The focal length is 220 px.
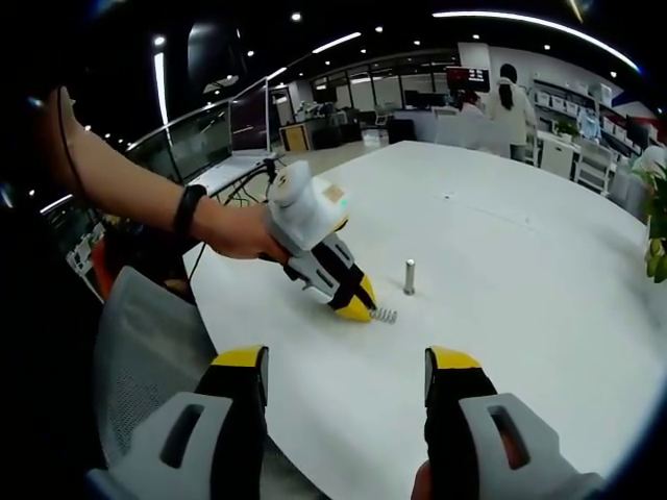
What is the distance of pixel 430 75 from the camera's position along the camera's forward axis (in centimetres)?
385.5

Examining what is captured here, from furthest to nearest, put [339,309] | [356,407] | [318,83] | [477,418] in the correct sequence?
[318,83]
[339,309]
[356,407]
[477,418]

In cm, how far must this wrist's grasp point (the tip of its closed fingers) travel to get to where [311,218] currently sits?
12.0

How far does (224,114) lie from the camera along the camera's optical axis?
4.56m

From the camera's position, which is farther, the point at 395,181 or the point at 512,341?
the point at 395,181

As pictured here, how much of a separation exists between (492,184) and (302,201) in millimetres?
634

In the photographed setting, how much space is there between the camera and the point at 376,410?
0.19m

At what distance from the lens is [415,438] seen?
155mm

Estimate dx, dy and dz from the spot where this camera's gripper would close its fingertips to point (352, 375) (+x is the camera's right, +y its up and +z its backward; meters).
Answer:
(0.008, -0.078, -0.102)

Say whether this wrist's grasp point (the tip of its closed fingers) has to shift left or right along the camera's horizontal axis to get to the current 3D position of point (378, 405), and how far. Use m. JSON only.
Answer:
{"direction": "right", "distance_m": 0.035}

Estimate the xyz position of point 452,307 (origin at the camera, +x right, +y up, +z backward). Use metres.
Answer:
(0.151, -0.073, -0.270)

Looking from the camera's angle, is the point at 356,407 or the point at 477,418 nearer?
the point at 477,418

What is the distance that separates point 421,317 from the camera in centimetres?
27.1

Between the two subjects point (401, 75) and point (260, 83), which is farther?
point (401, 75)

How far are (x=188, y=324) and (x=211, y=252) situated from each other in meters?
0.25

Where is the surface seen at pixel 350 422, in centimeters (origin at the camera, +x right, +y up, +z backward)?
(0.9, -17.6, -18.3)

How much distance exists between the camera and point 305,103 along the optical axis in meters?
4.57

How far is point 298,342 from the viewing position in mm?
275

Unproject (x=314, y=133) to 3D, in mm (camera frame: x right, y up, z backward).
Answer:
(-649, 2801, -4541)

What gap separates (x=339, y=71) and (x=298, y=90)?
1253 millimetres

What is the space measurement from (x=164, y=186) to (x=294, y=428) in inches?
12.35

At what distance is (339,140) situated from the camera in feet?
15.14

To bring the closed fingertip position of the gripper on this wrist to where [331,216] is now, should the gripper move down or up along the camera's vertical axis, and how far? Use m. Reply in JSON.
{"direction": "up", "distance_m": 0.096}

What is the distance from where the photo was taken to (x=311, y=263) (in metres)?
0.24

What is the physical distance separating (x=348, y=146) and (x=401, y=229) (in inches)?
192.52

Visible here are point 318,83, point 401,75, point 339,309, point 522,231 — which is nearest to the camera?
point 339,309

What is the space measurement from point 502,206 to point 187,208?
62.7 centimetres
